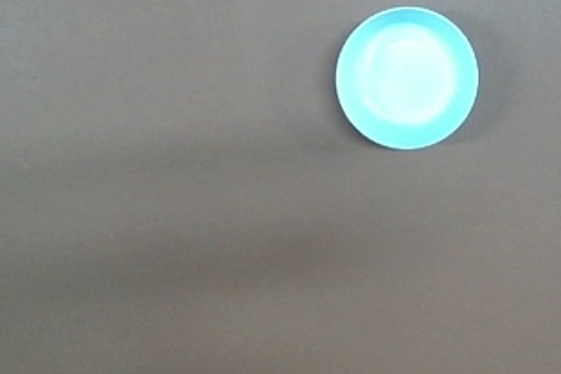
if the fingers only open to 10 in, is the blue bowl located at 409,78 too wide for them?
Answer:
Nope.
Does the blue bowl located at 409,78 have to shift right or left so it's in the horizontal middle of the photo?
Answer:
left
